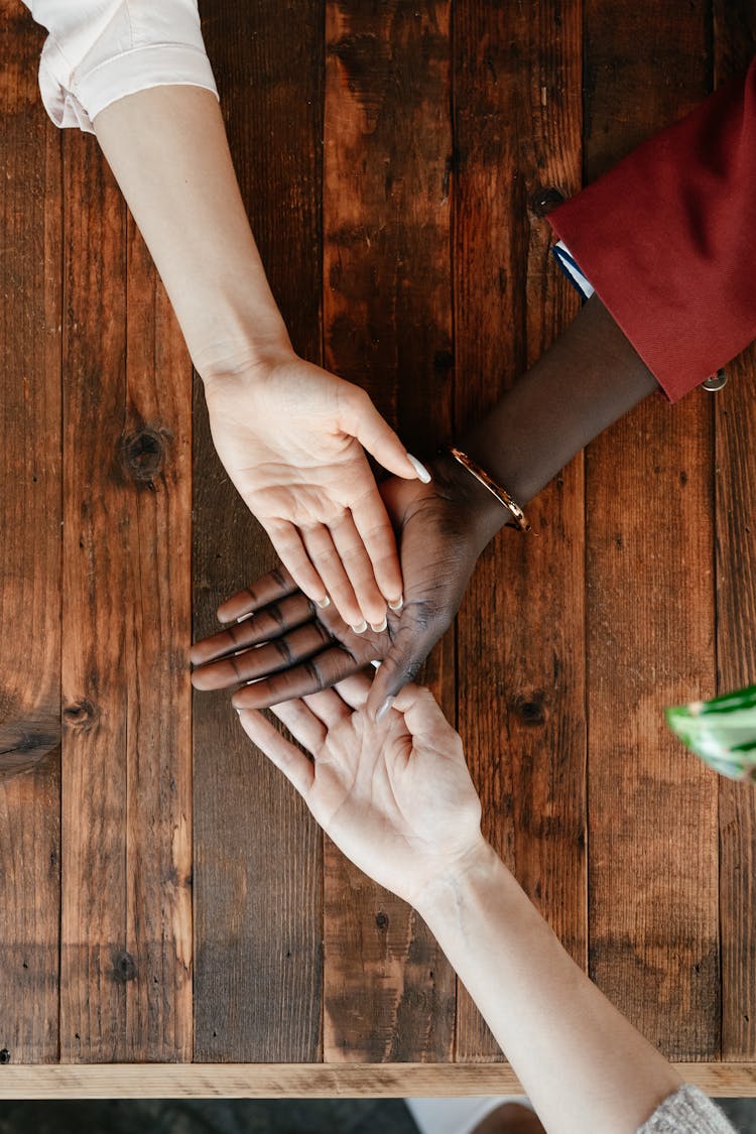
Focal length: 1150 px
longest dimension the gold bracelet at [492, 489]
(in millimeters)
I'd guess 67 millimetres.
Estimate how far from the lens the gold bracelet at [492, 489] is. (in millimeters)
Maybe 659 millimetres.
